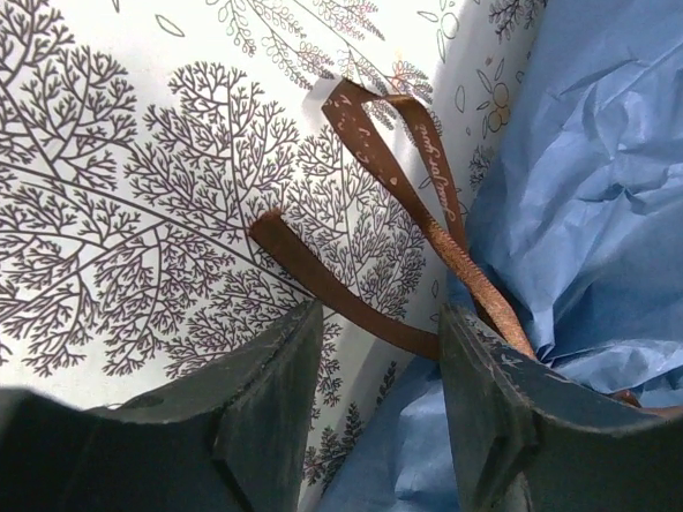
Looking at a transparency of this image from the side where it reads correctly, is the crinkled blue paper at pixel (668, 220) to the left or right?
right

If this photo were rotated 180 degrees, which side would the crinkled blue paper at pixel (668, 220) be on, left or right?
left

